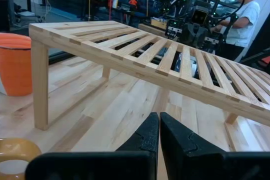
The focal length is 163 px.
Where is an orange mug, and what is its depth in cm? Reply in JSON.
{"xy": [12, 62], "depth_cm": 28.8}
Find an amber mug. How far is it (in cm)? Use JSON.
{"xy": [2, 155], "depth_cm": 16.9}
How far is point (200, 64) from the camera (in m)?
0.258
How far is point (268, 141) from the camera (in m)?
0.474
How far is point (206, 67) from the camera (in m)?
0.247
